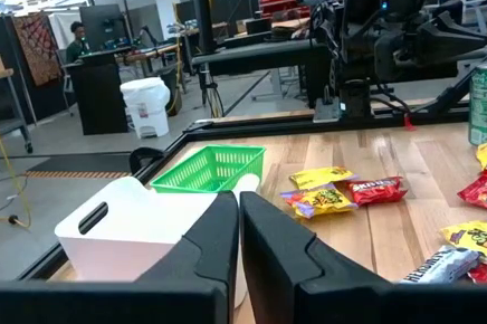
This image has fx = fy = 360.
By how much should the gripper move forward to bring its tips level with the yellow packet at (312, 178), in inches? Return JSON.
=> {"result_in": 15.0}
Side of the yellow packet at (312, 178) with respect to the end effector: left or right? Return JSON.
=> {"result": "right"}
